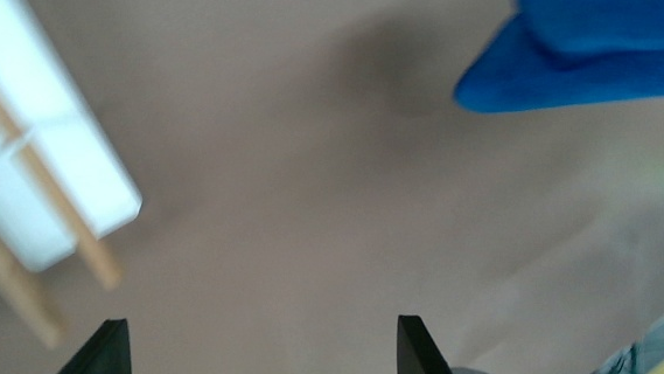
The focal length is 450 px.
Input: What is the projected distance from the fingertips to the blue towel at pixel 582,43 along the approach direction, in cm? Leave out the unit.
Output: 16.4
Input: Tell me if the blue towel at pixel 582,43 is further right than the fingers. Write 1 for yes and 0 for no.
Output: 1
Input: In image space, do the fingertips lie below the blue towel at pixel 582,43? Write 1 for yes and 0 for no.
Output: 1
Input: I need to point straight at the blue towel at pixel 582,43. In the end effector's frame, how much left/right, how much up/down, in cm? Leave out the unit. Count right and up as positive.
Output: 21.3, 12.6
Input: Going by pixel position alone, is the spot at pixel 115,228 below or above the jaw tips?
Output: above
